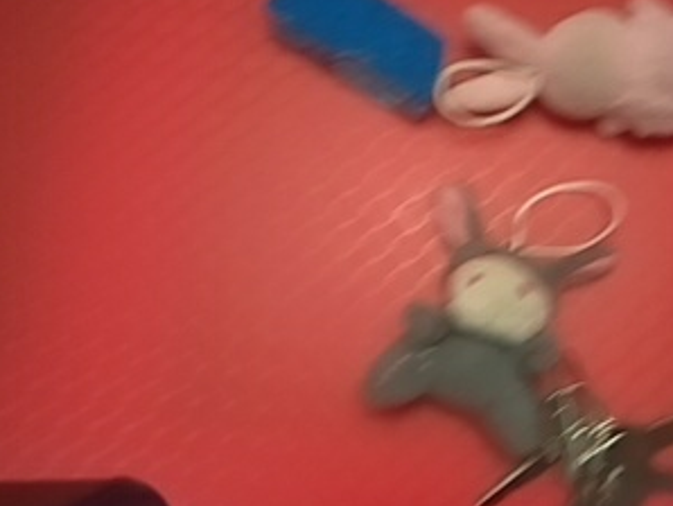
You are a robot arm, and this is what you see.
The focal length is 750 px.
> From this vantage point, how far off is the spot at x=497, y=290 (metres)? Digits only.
0.232
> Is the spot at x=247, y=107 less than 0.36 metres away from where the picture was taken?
yes
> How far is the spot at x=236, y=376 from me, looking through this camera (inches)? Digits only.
10.6
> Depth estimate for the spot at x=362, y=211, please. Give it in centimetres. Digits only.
27.2
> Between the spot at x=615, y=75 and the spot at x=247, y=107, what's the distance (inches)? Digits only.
5.2
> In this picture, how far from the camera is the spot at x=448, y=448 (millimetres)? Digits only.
256
